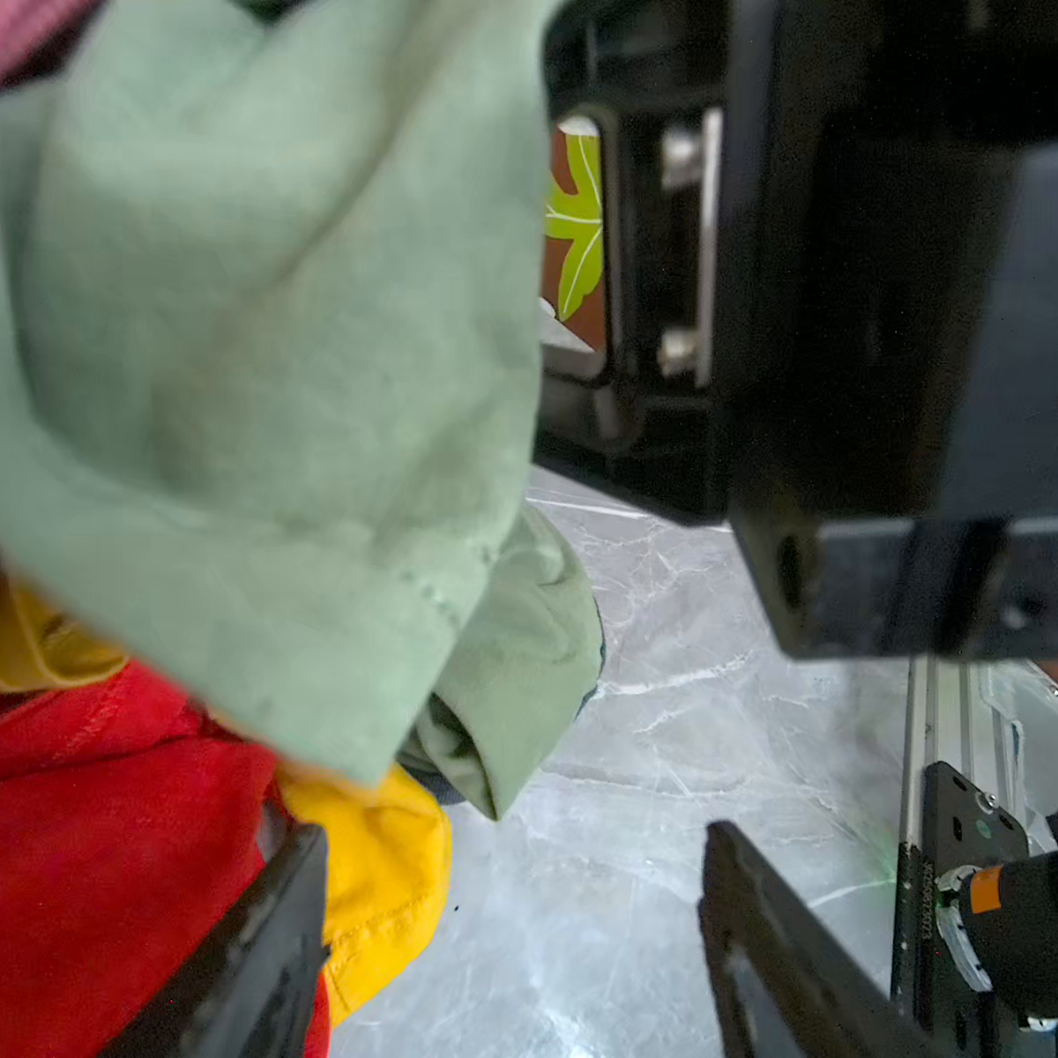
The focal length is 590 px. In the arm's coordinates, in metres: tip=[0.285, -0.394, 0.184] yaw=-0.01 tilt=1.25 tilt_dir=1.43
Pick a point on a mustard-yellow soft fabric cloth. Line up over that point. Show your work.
Mustard-yellow soft fabric cloth: pixel (386, 852)
Going straight down, the gripper lands at: (338, 1001)
Gap right in the image: about 0.006 m
Gap up in the image: about 0.036 m
Image right, in the arm's axes = (cos(yaw), sin(yaw)) = (cos(-0.01), sin(-0.01)) = (1.000, -0.010)
Image up, in the arm's axes = (-sin(yaw), cos(yaw)) = (0.010, 1.000)
Move = gap right * image right + gap up * image up = 0.006 * (1.000, -0.010) + 0.036 * (0.010, 1.000) = (0.006, 0.036) m
Target = tip + move = (0.285, -0.394) + (0.006, 0.036) = (0.291, -0.358) m
Length of the move = sqrt(0.006^2 + 0.036^2) = 0.036 m
Lined up already (within 0.02 m)? 0.036 >= 0.02, so no
